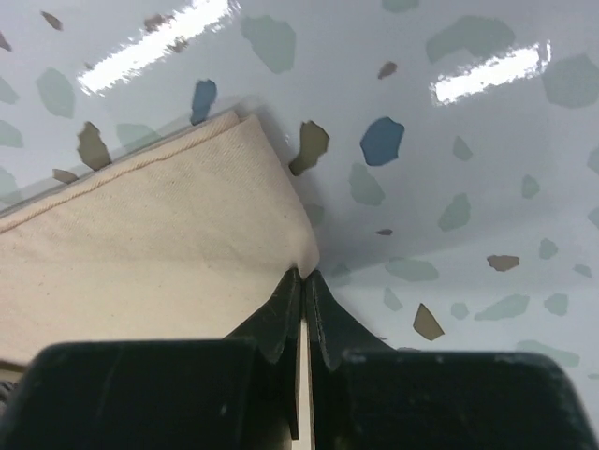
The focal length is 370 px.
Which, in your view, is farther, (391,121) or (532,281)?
(532,281)

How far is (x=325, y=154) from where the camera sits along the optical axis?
0.369ft

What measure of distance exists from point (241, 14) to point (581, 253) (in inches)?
5.10

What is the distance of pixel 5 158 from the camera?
131mm

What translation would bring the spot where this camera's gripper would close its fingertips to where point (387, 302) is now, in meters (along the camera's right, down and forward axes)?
(0.035, 0.012, 0.005)

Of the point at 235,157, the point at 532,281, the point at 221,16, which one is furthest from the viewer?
the point at 532,281

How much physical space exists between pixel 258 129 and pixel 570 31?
80 mm

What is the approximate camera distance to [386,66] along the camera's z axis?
9.3 centimetres

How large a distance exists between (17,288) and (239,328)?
15.5cm

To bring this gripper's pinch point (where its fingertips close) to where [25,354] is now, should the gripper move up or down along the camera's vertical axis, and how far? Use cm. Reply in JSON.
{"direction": "down", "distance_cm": 5.8}

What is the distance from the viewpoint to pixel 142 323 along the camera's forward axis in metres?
0.181

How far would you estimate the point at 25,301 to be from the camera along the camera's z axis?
0.182m

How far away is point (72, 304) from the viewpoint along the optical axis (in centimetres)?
17.8

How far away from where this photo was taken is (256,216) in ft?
0.414

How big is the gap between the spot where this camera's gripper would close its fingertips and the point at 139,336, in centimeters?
10.1

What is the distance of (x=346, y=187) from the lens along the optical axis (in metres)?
0.119

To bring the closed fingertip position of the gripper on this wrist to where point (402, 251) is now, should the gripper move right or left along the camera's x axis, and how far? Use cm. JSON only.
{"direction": "right", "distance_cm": 3.6}

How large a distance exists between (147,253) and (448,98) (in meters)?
0.121

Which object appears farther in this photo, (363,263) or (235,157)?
(363,263)

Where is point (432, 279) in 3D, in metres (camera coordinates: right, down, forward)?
(0.049, 0.019, 0.142)

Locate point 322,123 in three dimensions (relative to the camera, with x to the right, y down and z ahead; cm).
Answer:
(0.4, -3.1, 10.6)

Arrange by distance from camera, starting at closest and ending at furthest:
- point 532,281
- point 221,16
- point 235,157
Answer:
point 221,16
point 235,157
point 532,281

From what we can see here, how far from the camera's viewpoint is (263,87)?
10.1 centimetres

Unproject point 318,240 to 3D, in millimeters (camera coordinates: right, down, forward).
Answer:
(4, 4, 136)

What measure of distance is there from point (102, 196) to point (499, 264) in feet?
0.473

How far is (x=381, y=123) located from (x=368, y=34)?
0.024 metres

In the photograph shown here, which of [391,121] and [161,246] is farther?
[161,246]
